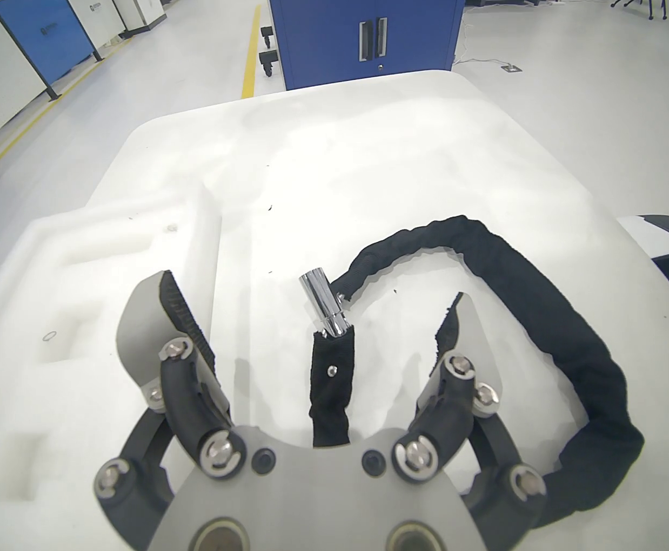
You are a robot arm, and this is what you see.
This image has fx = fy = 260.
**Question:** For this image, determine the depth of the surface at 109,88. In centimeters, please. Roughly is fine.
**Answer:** The surface at 109,88 sits about 250 centimeters away.

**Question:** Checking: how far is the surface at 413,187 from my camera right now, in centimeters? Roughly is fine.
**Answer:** It's roughly 29 centimeters from the lens.

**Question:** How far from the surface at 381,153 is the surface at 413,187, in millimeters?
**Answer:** roughly 78 millimeters

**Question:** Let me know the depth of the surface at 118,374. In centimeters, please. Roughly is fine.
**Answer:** I'd say 16 centimeters.

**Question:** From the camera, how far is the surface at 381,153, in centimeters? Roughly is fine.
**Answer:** Depth: 33 centimeters.

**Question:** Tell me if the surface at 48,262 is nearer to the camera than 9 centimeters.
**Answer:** no

